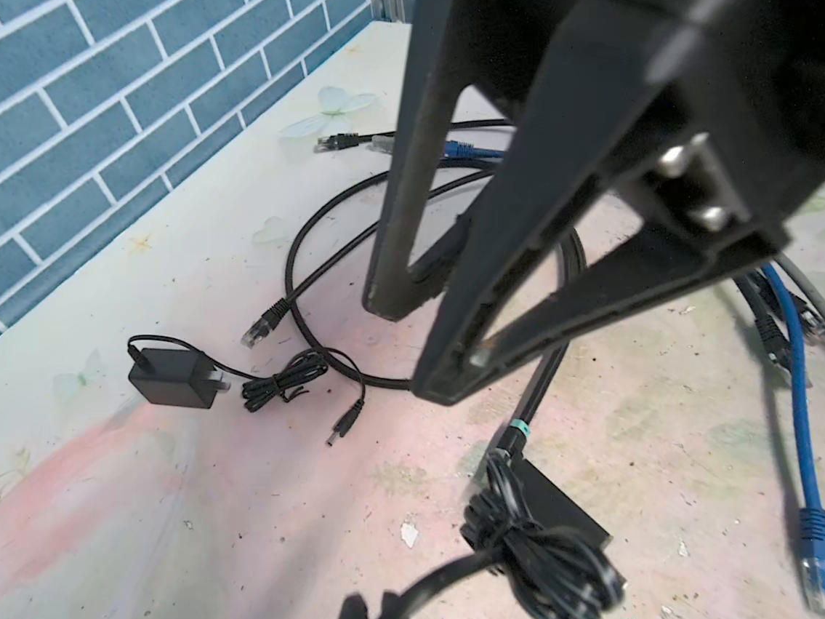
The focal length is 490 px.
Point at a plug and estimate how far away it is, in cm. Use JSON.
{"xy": [176, 377], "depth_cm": 33.0}
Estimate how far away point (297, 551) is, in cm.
28.2
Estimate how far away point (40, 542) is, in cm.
31.7
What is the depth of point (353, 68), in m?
0.62
